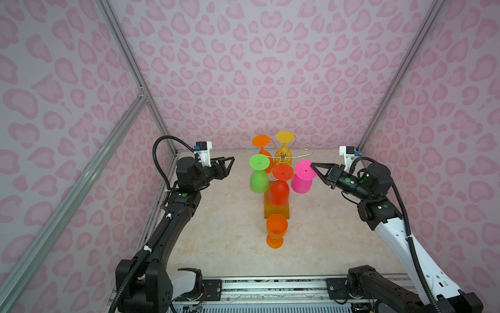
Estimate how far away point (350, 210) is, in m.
0.97
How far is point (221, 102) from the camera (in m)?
1.02
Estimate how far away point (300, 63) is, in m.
0.88
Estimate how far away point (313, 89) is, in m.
0.97
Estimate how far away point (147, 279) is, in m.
0.39
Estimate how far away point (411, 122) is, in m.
0.87
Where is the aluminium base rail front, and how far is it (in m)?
(313, 290), 0.764 m
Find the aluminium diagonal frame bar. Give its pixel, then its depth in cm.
(51, 227), 50.6 cm
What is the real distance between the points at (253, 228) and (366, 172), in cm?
56.5
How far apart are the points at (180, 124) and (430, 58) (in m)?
1.18
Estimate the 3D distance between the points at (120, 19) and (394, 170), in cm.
136.2
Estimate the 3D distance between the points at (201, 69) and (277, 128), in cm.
50.6
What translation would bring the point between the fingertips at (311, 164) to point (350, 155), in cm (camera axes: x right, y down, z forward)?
11.4, -3.0, -3.9
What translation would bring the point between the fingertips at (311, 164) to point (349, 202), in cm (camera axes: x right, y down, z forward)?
10.1, 11.8, -6.4
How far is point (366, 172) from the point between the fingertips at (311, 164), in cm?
17.8
